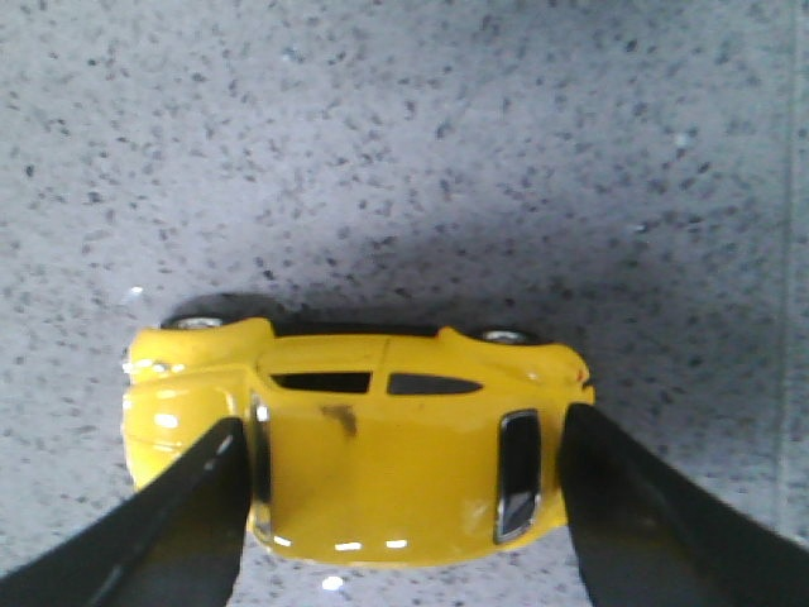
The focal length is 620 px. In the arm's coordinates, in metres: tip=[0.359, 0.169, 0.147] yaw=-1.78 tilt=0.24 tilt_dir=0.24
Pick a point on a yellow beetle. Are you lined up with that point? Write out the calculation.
Yellow beetle: pixel (402, 449)
Spot straight below the gripper: (416, 459)
Error right in the picture ≈ -0.002 m
Error up in the picture ≈ 0.006 m
Picture right, in the arm's axes = (cos(yaw), sin(yaw)) = (cos(-1.78), sin(-1.78)) = (-0.208, -0.978)
Picture up, in the arm's axes = (-sin(yaw), cos(yaw)) = (0.978, -0.208)
Move = error right × picture right + error up × picture up = -0.002 × (-0.208, -0.978) + 0.006 × (0.978, -0.208) = (0.006, 0.001) m
New position = tip + move = (0.359, 0.169) + (0.006, 0.001) = (0.365, 0.170) m
Distance to move = √(0.006² + 0.001²) = 0.006 m
Lined up (within 0.02 m)? 0.006 < 0.02, so yes
